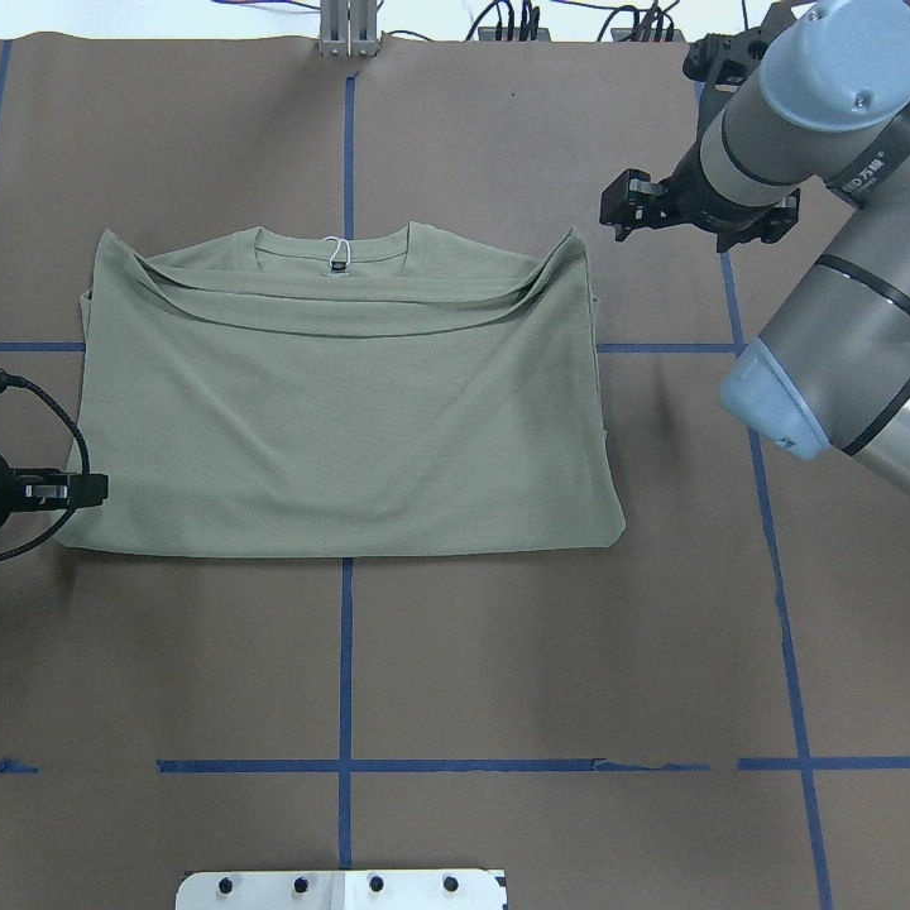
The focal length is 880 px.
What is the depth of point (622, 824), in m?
0.74
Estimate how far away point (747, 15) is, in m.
1.19
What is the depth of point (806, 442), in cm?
54.6
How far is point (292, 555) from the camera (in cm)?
81.9
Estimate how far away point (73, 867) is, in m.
0.73
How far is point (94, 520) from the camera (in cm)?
80.8
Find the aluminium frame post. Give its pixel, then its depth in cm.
(348, 28), 99.1 cm
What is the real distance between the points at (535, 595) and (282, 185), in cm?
51.8
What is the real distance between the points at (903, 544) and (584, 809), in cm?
39.3
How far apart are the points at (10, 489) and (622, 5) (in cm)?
102.5
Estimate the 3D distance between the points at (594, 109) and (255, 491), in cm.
59.5
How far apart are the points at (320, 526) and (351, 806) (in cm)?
24.2
